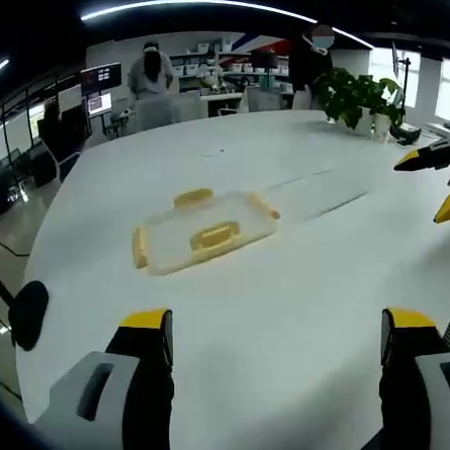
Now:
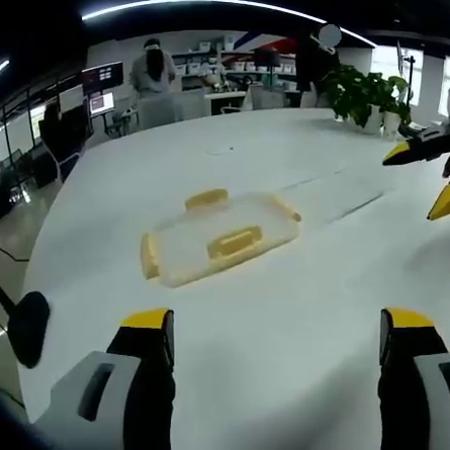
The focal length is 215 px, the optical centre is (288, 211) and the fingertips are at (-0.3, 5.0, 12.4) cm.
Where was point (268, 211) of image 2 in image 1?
[248, 209]
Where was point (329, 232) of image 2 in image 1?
[306, 228]
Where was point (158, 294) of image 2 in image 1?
[147, 283]
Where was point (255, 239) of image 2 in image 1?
[233, 233]
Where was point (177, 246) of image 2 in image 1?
[165, 240]
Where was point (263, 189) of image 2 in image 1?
[248, 189]
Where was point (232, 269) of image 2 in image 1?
[213, 260]
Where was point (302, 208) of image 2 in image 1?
[282, 206]
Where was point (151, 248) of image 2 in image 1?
[141, 241]
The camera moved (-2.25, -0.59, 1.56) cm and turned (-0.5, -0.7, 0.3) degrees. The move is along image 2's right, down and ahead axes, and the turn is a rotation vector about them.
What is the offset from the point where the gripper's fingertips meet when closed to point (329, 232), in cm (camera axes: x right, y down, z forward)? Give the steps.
Same point in image 1: (306, 228)
Lens distortion: small
Corrected for the turn = (306, 228) rotated by (0.5, 0.7, -0.3) degrees = (309, 226)
Disparity in x = 309 - 329 = -20 px
Pixels from centre = 309 - 288 = 21 px
Depth = (focal length * move right - pixels from centre * move ahead) / disparity = (215 * (-2.25) - 21 * 1.56) / (-20) = (-483.75 - 32.76) / (-20) = -516.51 / (-20) = 25.8 cm
Right of the camera = (x - centre x) * depth / focal length = (329 - 288) * 25.8 / 215 = 4.9 cm
Down from the camera = (y - centre y) * depth / focal length = (232 - 211) * 25.8 / 215 = 2.5 cm
From the fingertips = (right, down, depth) - fingertips = (4.9, 2.5, 25.8) - (-0.3, 5.0, 12.4) = (5.2, -2.5, 13.4) cm
Between the fingers? no
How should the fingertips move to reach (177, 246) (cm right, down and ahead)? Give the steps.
Same point in image 1: (165, 240)
Lens distortion: too large to triangulate
Estimated depth ≈ 22.7 cm
Right of the camera ≈ -13.1 cm
Down from the camera ≈ 4.1 cm
From the fingertips = (right, down, depth) - fingertips = (-13.1, 4.1, 22.7) - (-0.3, 5.0, 12.4) = (-12.8, -0.9, 10.3) cm
Between the fingers? no
